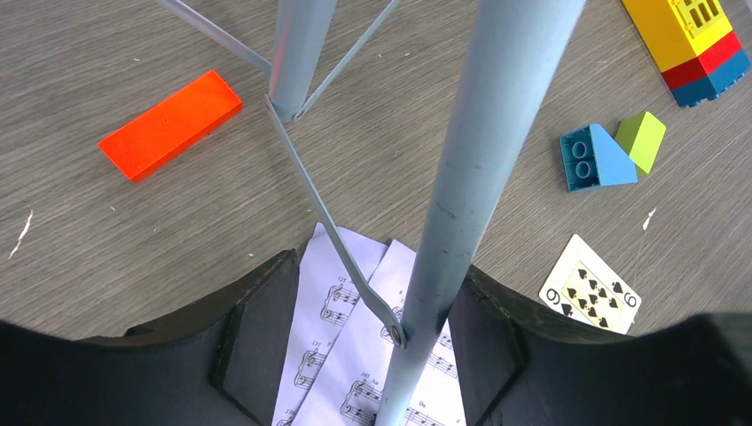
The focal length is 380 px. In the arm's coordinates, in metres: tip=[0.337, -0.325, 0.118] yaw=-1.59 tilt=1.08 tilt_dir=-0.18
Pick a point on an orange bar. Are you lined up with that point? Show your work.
Orange bar: pixel (168, 124)
Spot straight below the gripper: (367, 261)
Offset right in the image ≈ -0.093 m
Offset up in the image ≈ 0.079 m
Image right, in the arm's axes = (cos(yaw), sin(yaw)) = (cos(-1.59), sin(-1.59)) = (-0.019, -1.000)
Image up, in the arm's axes = (-sin(yaw), cos(yaw)) = (1.000, -0.019)
Move = offset right · image right + offset up · image up = -0.093 · (-0.019, -1.000) + 0.079 · (1.000, -0.019) = (0.081, 0.091) m
Goal = tip + move = (0.337, -0.325) + (0.081, 0.091) = (0.418, -0.234) m
Length of the move = √(0.081² + 0.091²) = 0.122 m
Lined up (within 0.02 m)? 0.122 ≥ 0.02, so no
